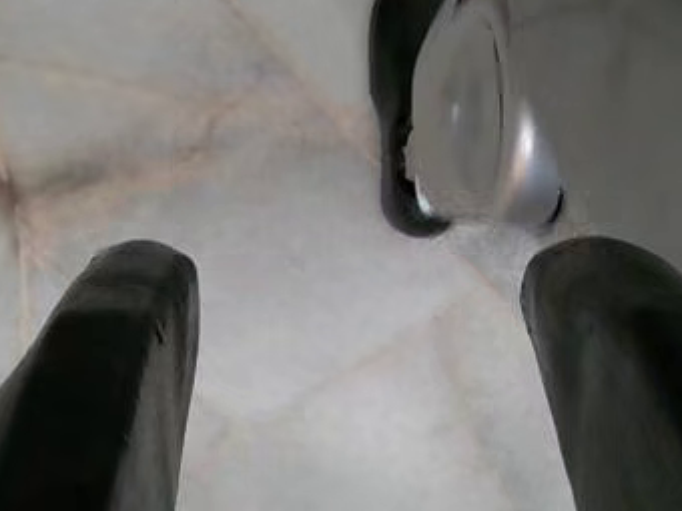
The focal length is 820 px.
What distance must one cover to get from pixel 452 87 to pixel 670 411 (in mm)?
282

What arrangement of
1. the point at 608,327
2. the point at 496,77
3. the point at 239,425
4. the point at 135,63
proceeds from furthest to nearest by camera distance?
1. the point at 239,425
2. the point at 135,63
3. the point at 496,77
4. the point at 608,327

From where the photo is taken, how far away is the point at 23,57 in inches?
22.65

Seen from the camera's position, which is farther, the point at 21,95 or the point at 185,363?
the point at 21,95

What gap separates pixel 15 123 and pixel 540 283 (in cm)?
56.4

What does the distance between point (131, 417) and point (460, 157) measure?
27.9 cm

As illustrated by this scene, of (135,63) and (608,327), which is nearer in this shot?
(608,327)

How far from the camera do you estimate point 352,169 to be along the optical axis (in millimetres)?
604

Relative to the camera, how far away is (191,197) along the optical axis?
0.61 meters

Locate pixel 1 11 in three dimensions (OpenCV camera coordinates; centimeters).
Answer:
(-24.4, -17.5, 56.7)

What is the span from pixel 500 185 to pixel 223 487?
1.553 feet

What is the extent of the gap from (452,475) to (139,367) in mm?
632

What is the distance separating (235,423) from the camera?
64.9cm

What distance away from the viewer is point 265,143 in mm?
598

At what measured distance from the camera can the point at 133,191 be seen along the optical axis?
603 mm

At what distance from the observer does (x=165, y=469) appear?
77 mm

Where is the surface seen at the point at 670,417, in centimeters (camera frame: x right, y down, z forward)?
(2.7, 1.3, 6.8)

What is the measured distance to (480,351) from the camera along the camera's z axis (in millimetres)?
644

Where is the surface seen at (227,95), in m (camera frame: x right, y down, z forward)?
(-0.083, -0.117, 0.588)

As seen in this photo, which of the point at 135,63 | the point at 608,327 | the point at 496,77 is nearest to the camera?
the point at 608,327

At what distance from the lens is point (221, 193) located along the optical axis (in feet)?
1.99

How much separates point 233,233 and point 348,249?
8.7 centimetres

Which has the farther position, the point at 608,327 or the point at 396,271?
the point at 396,271
